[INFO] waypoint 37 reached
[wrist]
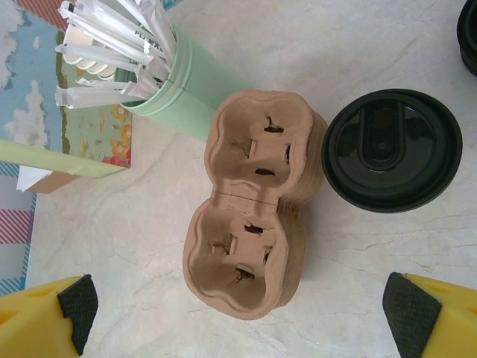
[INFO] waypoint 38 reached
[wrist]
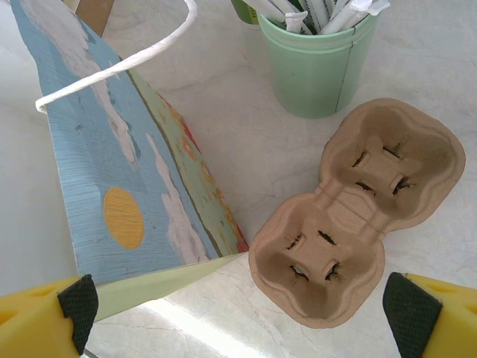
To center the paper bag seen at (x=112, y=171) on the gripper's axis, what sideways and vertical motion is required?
left 2.4 inches and up 0.5 inches
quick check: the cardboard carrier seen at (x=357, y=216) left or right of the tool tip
right
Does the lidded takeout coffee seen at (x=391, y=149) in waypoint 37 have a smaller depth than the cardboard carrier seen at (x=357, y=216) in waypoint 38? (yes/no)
yes
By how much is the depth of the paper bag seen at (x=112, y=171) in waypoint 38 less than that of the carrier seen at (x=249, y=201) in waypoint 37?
5.0 inches
